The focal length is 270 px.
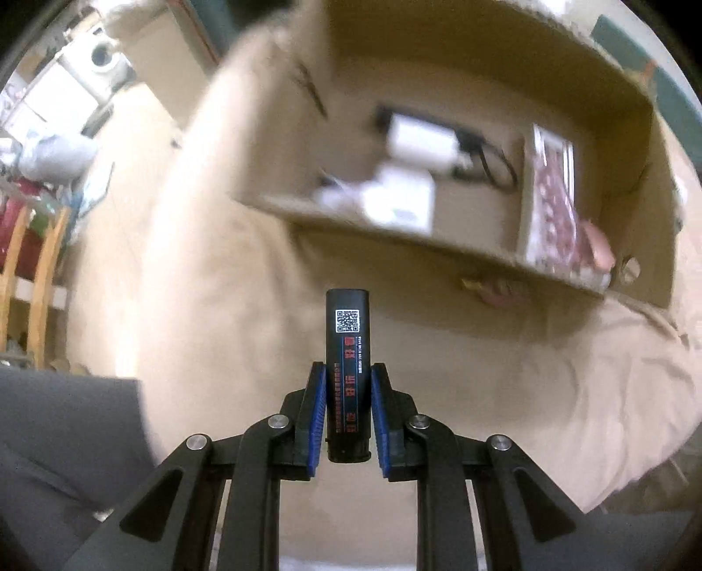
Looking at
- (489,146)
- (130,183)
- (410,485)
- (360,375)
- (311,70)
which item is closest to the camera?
(360,375)

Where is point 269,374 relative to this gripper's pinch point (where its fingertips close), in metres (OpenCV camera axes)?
(-0.052, 0.016, 0.040)

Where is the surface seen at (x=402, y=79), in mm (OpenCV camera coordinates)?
(47, -188, 172)

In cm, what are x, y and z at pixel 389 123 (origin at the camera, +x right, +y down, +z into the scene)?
(3.3, -13.8, 17.9)

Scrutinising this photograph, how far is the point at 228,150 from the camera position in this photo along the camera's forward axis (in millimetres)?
212

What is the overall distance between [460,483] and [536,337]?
16.4 cm

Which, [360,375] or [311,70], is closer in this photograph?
[360,375]

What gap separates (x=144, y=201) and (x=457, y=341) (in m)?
1.055

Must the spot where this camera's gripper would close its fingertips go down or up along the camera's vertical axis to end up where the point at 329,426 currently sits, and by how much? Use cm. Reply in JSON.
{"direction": "down", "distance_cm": 1.9}

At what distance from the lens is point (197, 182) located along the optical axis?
0.209 metres

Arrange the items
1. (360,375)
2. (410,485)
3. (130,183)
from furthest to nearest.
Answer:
(130,183) > (410,485) > (360,375)

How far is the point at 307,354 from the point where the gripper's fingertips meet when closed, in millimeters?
49

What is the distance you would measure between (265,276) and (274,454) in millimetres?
137

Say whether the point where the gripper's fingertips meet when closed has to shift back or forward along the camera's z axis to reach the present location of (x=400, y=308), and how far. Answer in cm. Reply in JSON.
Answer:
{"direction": "forward", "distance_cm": 4.5}

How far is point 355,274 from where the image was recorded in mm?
181

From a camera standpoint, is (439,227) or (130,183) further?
(130,183)

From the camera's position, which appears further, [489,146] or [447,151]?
[489,146]

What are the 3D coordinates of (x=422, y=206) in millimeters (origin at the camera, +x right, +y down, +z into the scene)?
(50, -62, 171)

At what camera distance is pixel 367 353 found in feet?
0.366

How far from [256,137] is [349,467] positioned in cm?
19.8

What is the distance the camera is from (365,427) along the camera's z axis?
105 millimetres

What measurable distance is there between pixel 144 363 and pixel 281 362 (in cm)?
13.0

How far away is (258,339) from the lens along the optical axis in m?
0.176

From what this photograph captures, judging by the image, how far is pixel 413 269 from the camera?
7.06 inches

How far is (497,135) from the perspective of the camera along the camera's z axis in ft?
0.558

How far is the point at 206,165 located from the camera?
212 millimetres

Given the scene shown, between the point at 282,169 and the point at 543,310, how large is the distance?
20.8 centimetres
